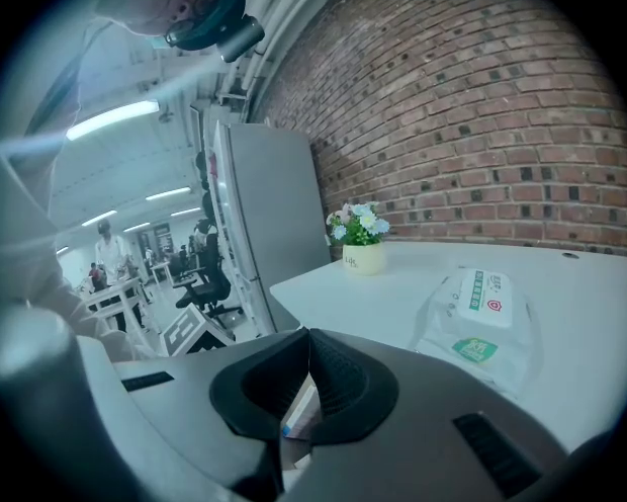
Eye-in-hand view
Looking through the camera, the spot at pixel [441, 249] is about 43.2cm away.
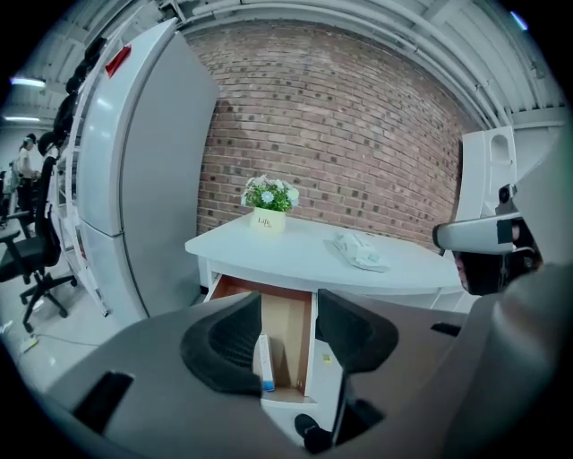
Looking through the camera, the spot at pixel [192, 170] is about 62.9cm away.
